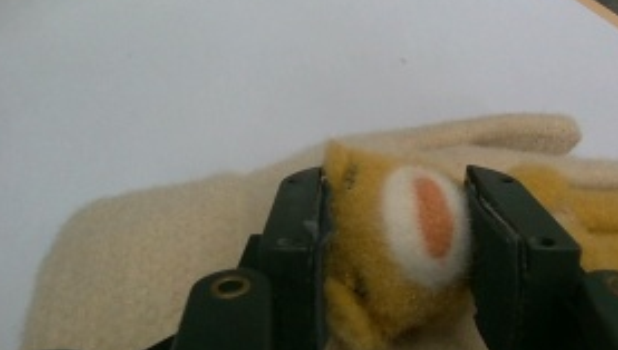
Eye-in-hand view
- distance camera to the spot at pixel x=331, y=72 (millimeters): 267
- direct distance the spot at pixel x=275, y=159–the spot at pixel x=39, y=45 (millimeters): 144
- farther from lens, the spot at pixel x=275, y=244 or the spot at pixel x=275, y=159: spot at pixel x=275, y=159
- camera depth of the spot at pixel x=105, y=128 (millimeters): 244
- depth at the spot at pixel x=39, y=45 (millimeters): 270
